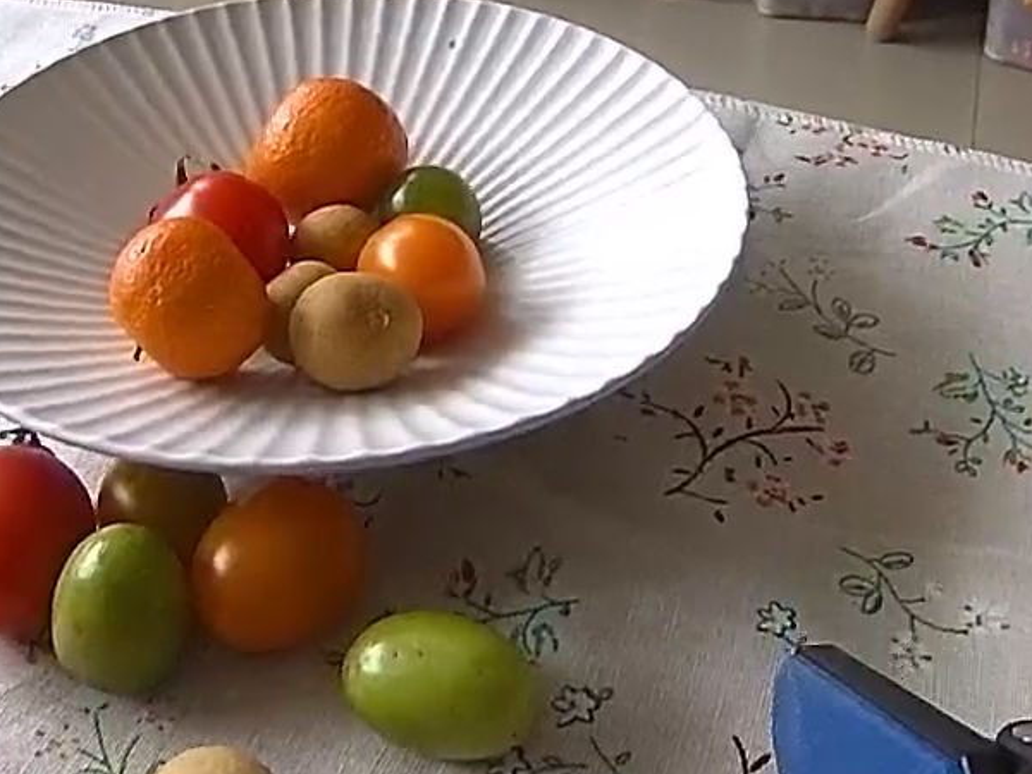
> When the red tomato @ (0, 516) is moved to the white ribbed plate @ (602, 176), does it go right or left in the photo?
Right
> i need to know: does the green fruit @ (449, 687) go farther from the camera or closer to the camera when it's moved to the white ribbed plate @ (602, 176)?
Farther
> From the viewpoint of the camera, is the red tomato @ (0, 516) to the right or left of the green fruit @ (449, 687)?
Left
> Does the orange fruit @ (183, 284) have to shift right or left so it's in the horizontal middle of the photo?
Right
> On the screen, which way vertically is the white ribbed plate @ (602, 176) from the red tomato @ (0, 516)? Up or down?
Up
